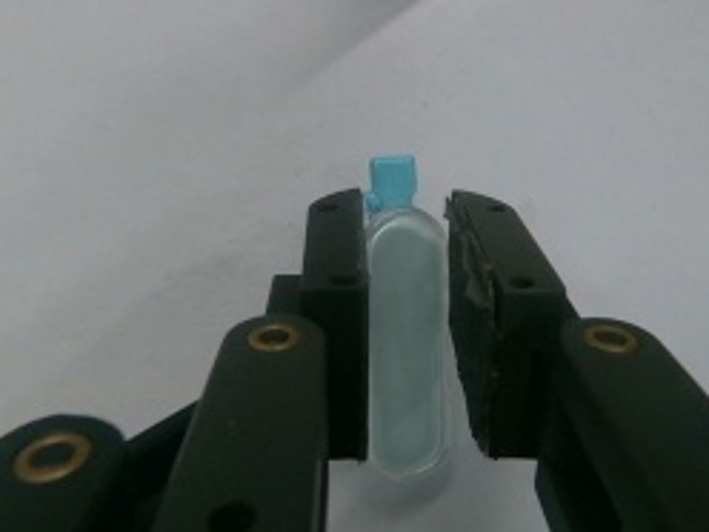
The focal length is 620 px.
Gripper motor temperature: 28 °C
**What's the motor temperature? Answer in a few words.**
28 °C

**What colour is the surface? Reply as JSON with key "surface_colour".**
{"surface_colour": "white"}

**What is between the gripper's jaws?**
a small translucent vial

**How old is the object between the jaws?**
I can't tell its age from a photo.

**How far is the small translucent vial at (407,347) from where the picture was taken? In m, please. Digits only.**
0.101

